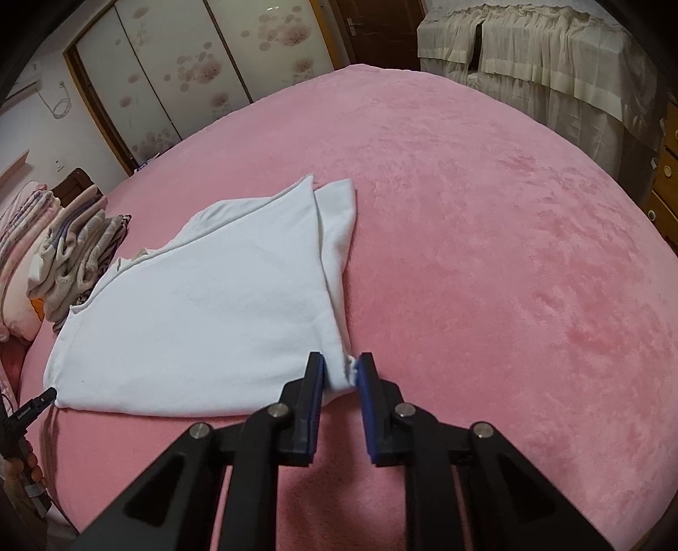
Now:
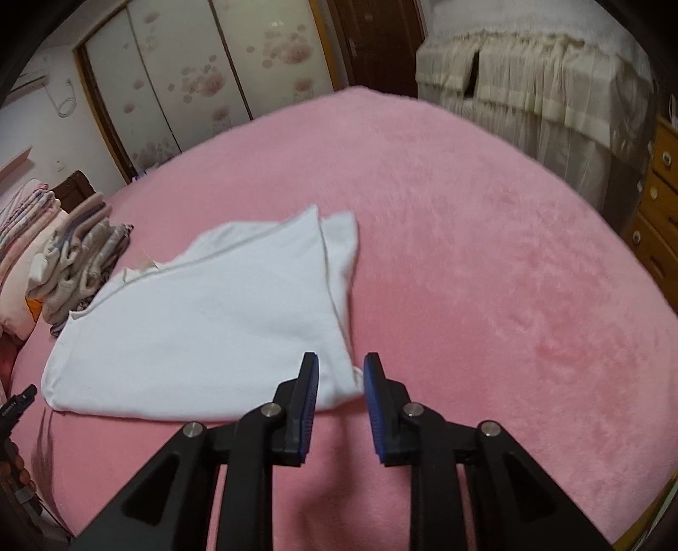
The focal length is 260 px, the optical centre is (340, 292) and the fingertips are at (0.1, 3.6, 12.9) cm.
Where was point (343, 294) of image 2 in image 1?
[337, 268]
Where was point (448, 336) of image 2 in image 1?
[465, 320]
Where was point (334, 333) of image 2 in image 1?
[326, 313]
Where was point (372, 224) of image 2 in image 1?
[372, 191]
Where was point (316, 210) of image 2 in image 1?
[311, 180]
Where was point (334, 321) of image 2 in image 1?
[327, 300]
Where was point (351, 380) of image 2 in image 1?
[342, 370]
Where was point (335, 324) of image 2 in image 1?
[327, 303]
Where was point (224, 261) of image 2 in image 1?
[213, 240]
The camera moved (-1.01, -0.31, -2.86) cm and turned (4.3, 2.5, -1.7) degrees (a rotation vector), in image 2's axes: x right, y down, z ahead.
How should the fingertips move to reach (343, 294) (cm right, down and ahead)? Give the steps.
In image 1: (337, 268)
Lens distortion: small
Without the rotation = (337, 268) rotated by (-4.3, -2.5, 1.7) degrees = (326, 287)
Disparity in x = 326 - 343 = -17 px
Pixels from centre = 326 - 340 = -14 px
Depth = (focal length * move right - pixels from centre * move ahead) / disparity = (260 * (-1.01) - (-14) * (-2.86)) / (-17) = (-262.6 - 40.04) / (-17) = -302.64 / (-17) = 17.8 cm
Right of the camera = (x - centre x) * depth / focal length = (343 - 340) * 17.8 / 260 = 0.2 cm
Down from the camera = (y - centre y) * depth / focal length = (294 - 292) * 17.8 / 260 = 0.1 cm
From the fingertips = (right, down, depth) - fingertips = (0.2, 0.1, 17.8) - (0.1, 3.6, 12.9) = (0.1, -3.5, 4.9) cm
If I closed now, would that point be between the fingertips? no
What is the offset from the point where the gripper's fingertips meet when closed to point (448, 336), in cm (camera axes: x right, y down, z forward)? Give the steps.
In image 1: (465, 320)
Lens distortion: small
Without the rotation = (465, 320) rotated by (-4.3, -2.5, 1.7) degrees = (451, 343)
Disparity in y = 343 - 336 = 7 px, too small to triangulate
Estimated depth ~ 15.5 cm
Right of the camera ~ 7.0 cm
Down from the camera ~ 2.9 cm
From the fingertips = (right, down, depth) - fingertips = (7.0, 2.9, 15.5) - (0.1, 3.6, 12.9) = (6.9, -0.7, 2.6) cm
If I closed now, would that point be between the fingertips? no
